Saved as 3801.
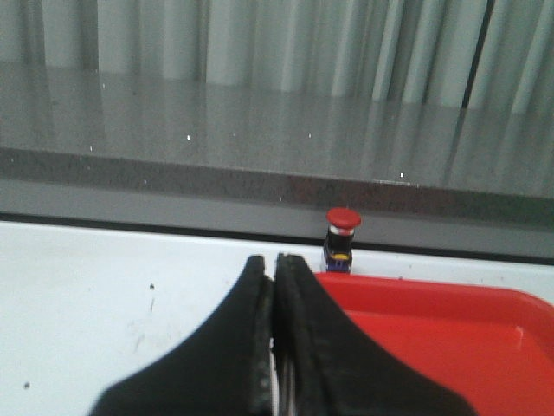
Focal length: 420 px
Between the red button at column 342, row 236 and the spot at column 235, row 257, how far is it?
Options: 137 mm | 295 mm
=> 137 mm
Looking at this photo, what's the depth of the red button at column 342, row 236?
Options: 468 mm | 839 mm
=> 468 mm
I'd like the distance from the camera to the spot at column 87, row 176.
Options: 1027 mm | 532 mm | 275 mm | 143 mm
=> 532 mm
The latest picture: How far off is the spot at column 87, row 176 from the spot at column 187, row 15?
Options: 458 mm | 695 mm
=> 695 mm
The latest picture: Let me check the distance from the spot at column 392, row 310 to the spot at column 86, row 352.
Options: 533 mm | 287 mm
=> 287 mm
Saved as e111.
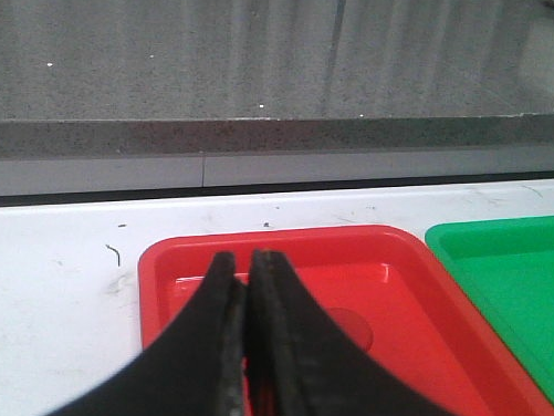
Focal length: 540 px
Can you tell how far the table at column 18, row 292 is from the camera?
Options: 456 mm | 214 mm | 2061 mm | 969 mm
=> 456 mm
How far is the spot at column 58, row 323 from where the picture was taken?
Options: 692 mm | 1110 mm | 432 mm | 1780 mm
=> 432 mm
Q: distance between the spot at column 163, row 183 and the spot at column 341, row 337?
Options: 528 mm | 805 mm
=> 528 mm
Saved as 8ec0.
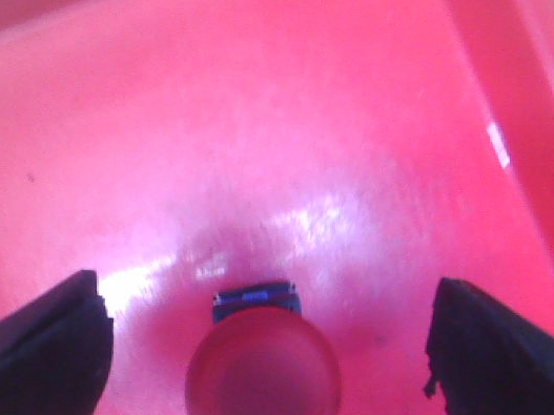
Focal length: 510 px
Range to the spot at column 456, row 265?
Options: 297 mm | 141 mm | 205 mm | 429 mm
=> 205 mm
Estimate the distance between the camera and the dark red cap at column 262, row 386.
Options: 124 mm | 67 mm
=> 124 mm
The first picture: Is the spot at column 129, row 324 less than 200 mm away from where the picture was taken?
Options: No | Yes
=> No
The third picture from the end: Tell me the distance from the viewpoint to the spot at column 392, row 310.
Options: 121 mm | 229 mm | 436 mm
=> 436 mm
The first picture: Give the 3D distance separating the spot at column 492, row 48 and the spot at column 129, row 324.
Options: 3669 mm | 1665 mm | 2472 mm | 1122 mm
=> 1122 mm
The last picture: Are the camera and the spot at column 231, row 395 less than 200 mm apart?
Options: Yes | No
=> Yes
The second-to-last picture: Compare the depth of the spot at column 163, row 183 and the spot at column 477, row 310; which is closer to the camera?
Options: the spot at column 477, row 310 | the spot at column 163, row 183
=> the spot at column 477, row 310
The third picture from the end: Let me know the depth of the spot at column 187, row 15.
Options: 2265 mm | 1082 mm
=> 1082 mm
